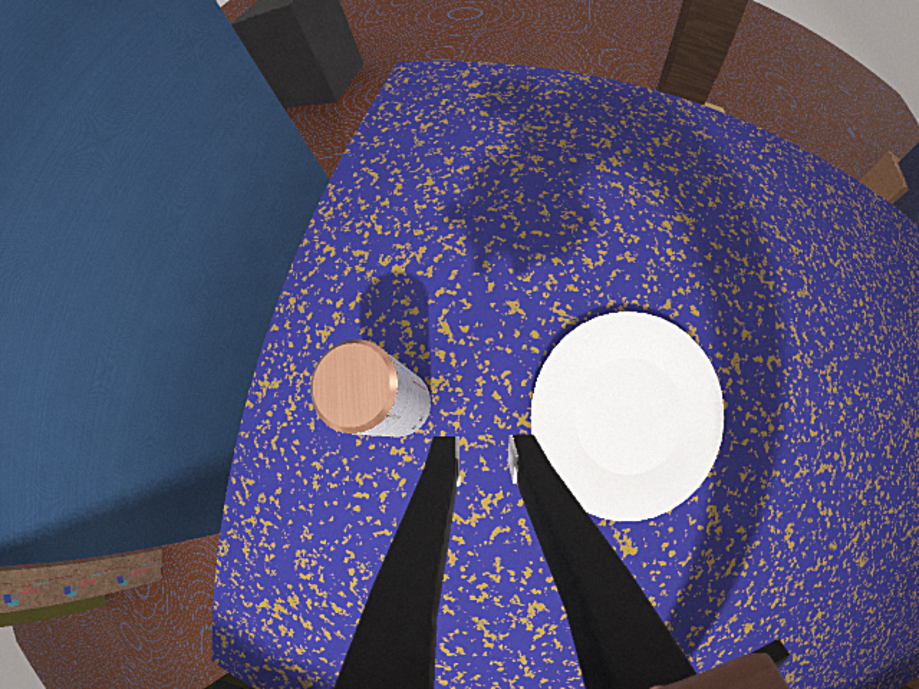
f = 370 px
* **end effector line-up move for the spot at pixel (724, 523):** right 265 millimeters, then down 169 millimeters
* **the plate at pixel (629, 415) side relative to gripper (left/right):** right
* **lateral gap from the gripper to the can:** left 70 millimeters
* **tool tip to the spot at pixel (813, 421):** 437 millimeters
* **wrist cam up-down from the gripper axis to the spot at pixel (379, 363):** up 8 millimeters
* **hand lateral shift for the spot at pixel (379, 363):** left 63 millimeters
